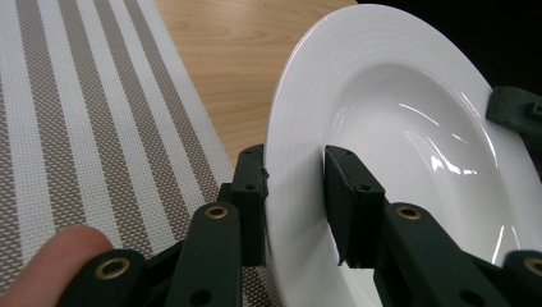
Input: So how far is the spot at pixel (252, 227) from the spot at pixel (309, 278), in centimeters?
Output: 2.7 cm
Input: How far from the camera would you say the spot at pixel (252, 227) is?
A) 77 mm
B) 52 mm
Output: A) 77 mm
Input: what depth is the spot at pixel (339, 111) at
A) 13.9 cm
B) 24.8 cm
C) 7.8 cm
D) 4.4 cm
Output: A) 13.9 cm
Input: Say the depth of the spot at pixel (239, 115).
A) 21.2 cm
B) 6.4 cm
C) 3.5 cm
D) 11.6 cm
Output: A) 21.2 cm
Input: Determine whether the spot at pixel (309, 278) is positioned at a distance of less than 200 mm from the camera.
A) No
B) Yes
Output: B) Yes
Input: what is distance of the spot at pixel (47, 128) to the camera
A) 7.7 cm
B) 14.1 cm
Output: B) 14.1 cm
